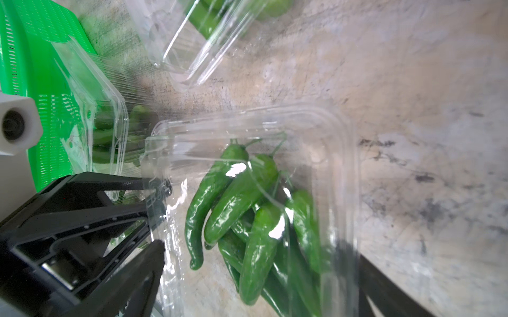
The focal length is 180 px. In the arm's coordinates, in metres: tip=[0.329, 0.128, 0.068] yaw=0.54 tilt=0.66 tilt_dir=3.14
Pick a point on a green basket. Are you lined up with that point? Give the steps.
Green basket: at (39, 22)
Where the gripper would land if lowered straight down: (290, 209)
Error right in the image ≈ -0.348 m
Error up in the image ≈ 0.196 m
Image right, in the arm's axes = (cos(yaw), sin(yaw)) = (cos(0.54), sin(0.54)) = (0.858, 0.514)
Image up, in the arm's axes = (-sin(yaw), cos(yaw)) = (-0.514, 0.858)
Move = error right · image right + error up · image up = -0.348 · (0.858, 0.514) + 0.196 · (-0.514, 0.858) = (-0.399, -0.011) m
Goal = tip + move = (0.329, 0.128) + (-0.399, -0.011) = (-0.070, 0.117) m
Length of the move = √((-0.399)² + (-0.011)²) = 0.399 m
Lined up (within 0.02 m)? 0.399 ≥ 0.02, so no
